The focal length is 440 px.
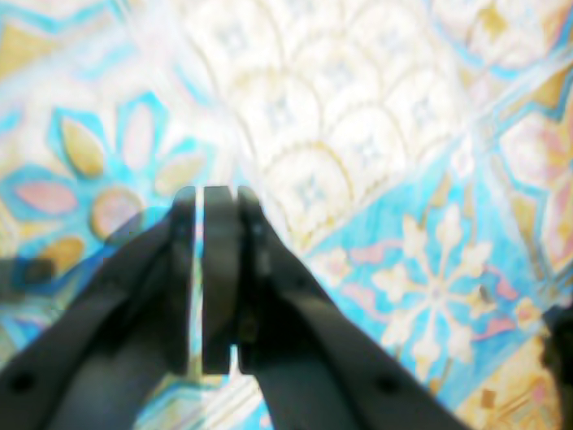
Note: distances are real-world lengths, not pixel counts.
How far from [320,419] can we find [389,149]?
0.118 metres

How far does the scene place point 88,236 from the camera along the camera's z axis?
12.1cm

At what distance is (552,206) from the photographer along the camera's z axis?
0.206 m

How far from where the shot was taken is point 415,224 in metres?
0.174

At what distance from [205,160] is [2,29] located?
2.64 inches

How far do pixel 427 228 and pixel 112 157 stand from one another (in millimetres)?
117

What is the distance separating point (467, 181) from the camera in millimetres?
186

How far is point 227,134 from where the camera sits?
142 millimetres

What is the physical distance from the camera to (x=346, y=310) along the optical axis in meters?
0.160

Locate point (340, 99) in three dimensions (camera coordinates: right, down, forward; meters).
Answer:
(0.018, -0.040, 0.161)

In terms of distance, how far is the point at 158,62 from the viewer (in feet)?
0.436

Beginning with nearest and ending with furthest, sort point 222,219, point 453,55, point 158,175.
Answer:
point 222,219 < point 158,175 < point 453,55

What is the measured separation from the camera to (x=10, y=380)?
0.186 feet

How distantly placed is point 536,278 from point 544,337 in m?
0.026

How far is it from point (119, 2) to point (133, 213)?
0.207ft

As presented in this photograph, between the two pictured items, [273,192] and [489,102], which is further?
[489,102]

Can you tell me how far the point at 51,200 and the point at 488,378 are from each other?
0.582 feet

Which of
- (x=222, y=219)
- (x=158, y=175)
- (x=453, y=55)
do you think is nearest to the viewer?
(x=222, y=219)

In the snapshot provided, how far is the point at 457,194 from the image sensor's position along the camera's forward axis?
7.21 inches

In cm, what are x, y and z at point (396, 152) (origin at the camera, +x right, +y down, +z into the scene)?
(3.9, -2.2, 17.1)

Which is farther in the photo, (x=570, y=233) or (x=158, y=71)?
(x=570, y=233)

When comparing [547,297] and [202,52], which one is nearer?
[202,52]

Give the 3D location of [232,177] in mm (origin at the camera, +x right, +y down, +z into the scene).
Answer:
(-18, -12, 142)
